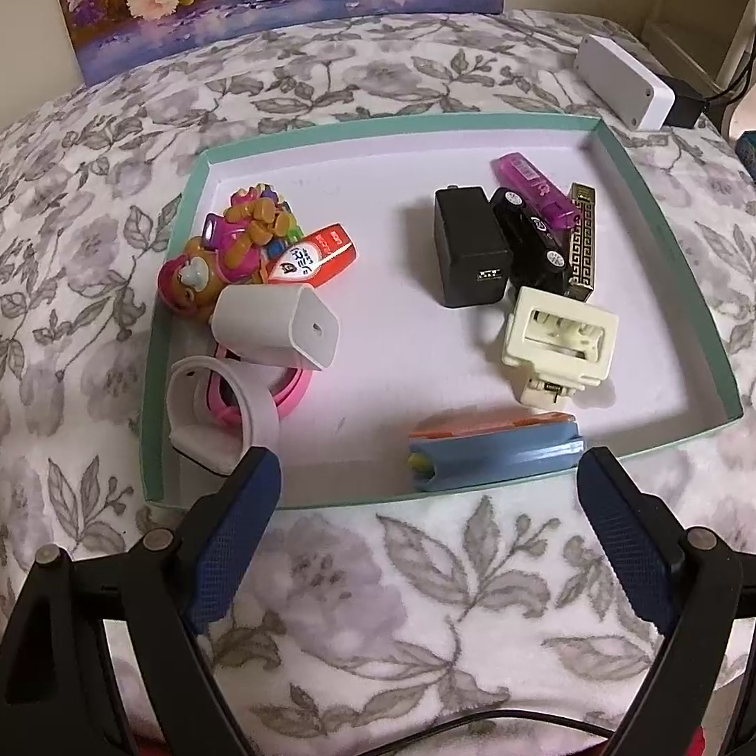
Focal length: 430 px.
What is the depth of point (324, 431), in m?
0.19
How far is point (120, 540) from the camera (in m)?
0.16
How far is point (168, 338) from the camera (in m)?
0.20
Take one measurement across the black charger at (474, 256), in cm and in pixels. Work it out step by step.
Physical size ≈ 6.2 cm
Endpoints: (465, 187), (482, 305)
Size in pixels = √((482 − 465)² + (305 − 187)²) = 119 px
